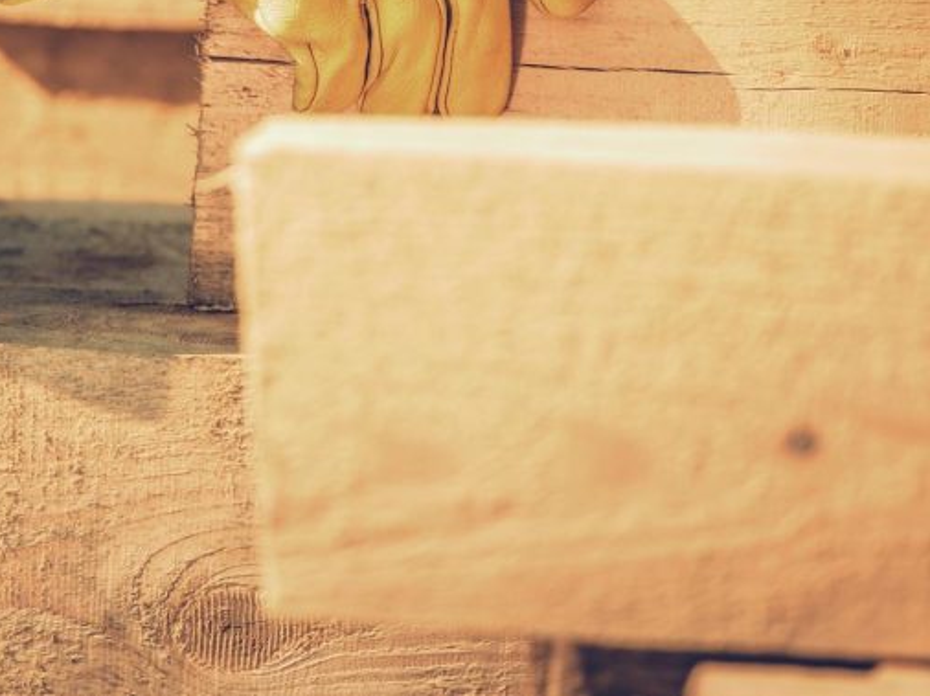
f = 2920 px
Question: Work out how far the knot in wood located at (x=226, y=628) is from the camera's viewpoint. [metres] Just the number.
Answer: 1.084

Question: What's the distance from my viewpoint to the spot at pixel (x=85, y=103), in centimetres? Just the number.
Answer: 153.0

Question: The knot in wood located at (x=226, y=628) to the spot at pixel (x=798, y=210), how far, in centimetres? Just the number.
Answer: 32.7

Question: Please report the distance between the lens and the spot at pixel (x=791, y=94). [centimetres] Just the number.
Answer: 106.7

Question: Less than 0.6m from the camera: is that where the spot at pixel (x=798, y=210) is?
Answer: No

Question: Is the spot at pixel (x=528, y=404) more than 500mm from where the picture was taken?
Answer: Yes

